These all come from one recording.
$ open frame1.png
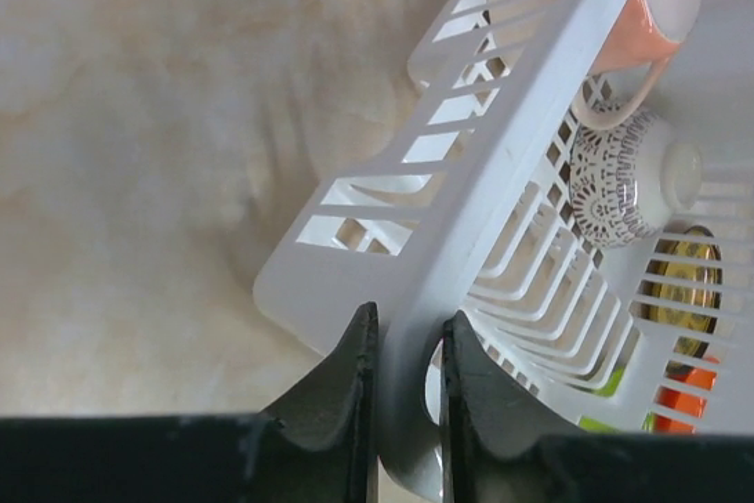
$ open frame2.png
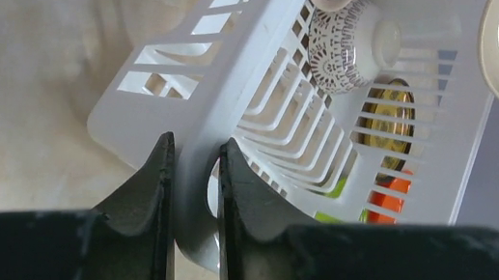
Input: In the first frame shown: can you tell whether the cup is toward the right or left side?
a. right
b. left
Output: a
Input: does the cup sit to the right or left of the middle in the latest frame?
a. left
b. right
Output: b
